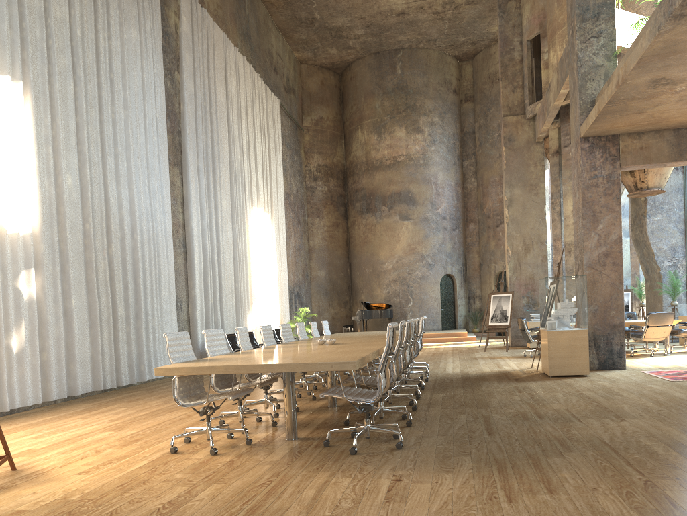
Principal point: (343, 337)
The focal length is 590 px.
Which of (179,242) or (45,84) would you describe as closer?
(45,84)

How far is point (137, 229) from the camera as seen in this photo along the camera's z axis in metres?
10.7

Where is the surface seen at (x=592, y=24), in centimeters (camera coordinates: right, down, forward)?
(407, -511, 963)

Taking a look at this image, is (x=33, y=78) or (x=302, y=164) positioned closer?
(x=33, y=78)

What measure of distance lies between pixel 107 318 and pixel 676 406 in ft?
27.2

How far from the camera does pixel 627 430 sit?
5.08 m

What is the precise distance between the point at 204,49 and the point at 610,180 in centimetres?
992

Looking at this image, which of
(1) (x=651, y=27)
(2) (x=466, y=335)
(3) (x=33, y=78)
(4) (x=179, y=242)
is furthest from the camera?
(2) (x=466, y=335)

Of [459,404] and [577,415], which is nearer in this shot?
[577,415]

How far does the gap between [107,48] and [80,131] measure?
6.51 ft

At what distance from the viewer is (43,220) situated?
8.27m

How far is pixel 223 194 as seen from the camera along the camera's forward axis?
15035mm

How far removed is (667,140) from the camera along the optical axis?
949 centimetres

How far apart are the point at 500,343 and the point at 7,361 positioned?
14484 mm

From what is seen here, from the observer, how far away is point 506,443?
4.79 metres

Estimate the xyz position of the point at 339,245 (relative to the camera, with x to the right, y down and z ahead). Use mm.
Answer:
(-187, -3961, 25348)

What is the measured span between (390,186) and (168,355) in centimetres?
1997

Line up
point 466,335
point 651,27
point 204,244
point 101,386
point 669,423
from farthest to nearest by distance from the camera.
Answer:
point 466,335, point 204,244, point 101,386, point 651,27, point 669,423

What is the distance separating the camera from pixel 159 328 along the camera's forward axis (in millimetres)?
11483

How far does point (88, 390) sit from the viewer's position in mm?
9189

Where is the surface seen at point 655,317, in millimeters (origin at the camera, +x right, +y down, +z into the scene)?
(6126, -399, 11566)

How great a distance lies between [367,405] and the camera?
16.1 ft

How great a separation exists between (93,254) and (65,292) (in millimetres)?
895
